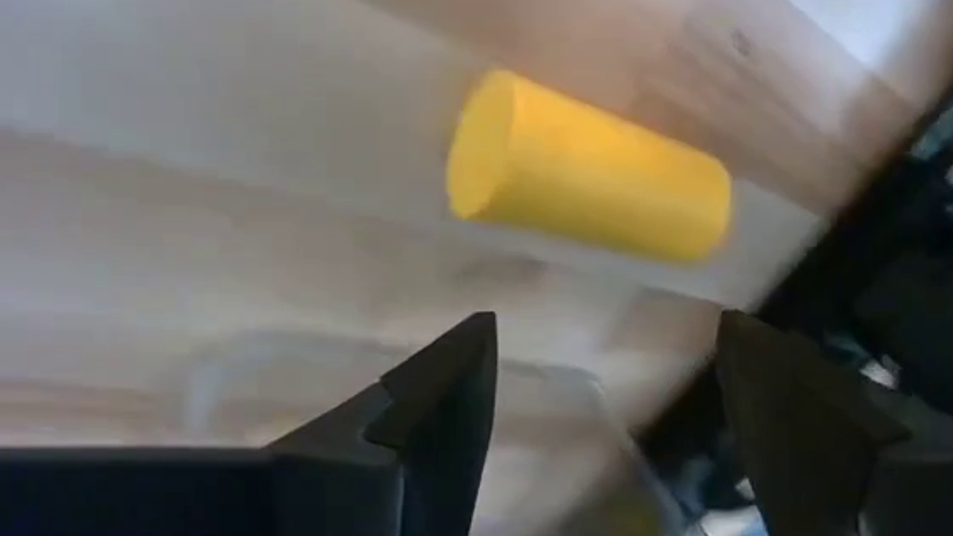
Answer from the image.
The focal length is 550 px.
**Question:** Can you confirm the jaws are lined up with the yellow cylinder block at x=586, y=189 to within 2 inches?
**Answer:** Yes.

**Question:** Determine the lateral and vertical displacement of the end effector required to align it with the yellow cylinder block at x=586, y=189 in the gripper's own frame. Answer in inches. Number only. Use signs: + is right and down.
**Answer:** -0.2, -1.0

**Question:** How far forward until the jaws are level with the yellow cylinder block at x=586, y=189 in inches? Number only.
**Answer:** 0.4

